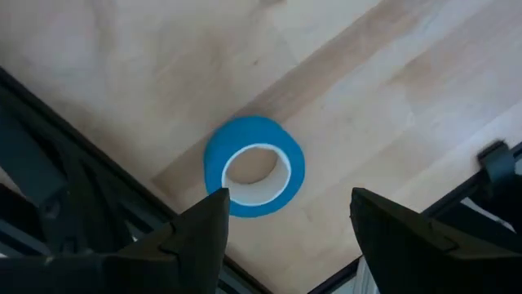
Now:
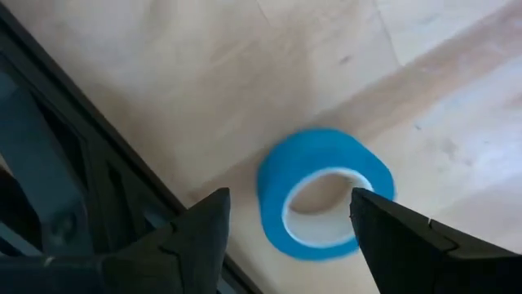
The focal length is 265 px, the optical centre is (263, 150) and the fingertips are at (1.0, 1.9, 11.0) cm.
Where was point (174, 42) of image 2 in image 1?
[121, 61]
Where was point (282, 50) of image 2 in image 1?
[206, 59]
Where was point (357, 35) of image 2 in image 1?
[261, 43]
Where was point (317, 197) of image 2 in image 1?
[252, 168]
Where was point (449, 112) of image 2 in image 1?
[342, 94]
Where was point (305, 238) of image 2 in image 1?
[242, 199]
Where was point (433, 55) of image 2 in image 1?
[321, 52]
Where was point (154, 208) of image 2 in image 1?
[128, 197]
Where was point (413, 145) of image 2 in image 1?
[320, 121]
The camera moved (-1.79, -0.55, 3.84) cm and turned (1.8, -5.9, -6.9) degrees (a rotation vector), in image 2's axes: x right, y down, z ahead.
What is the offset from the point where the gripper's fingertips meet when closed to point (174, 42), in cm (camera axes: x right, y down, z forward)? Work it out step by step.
In image 1: (121, 61)
Lens distortion: small
With the camera's turn undone = (121, 61) rotated by (-1.8, 5.9, 6.9) degrees = (166, 60)
Shift in y = 60 - 42 = 18 px
Pixels from centre = 60 - 150 = -90 px
Depth = (focal length * move down - pixels from centre * move ahead) / shift = (265 * (-0.55) - (-90) * 3.84) / 18 = (-145.75 - (-345.6)) / 18 = 199.85 / 18 = 11.1 cm
Right of the camera = (x - centre x) * depth / focal length = (174 - 263) * 11.1 / 265 = -3.7 cm
Down from the camera = (y - centre y) * depth / focal length = (42 - 150) * 11.1 / 265 = -4.5 cm
From the fingertips = (right, down, depth) - fingertips = (-3.7, -4.5, 11.1) - (1.0, 1.9, 11.0) = (-4.7, -6.4, 0.1) cm
Between the fingers? no
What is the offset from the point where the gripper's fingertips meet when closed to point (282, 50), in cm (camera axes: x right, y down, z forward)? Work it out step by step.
In image 1: (206, 59)
Lens distortion: small
With the camera's turn undone = (206, 59) rotated by (-1.8, 5.9, 6.9) degrees = (245, 65)
Shift in x = 245 - 282 = -37 px
Pixels from centre = 245 - 263 = -18 px
Depth = (focal length * move right - pixels from centre * move ahead) / shift = (265 * (-1.79) - (-18) * 3.84) / (-37) = (-474.35 - (-69.12)) / (-37) = -405.23 / (-37) = 11.0 cm
Right of the camera = (x - centre x) * depth / focal length = (282 - 263) * 11.0 / 265 = 0.8 cm
Down from the camera = (y - centre y) * depth / focal length = (50 - 150) * 11.0 / 265 = -4.2 cm
From the fingertips = (right, down, depth) - fingertips = (0.8, -4.2, 11.0) - (1.0, 1.9, 11.0) = (-0.2, -6.1, 0.0) cm
Between the fingers? no
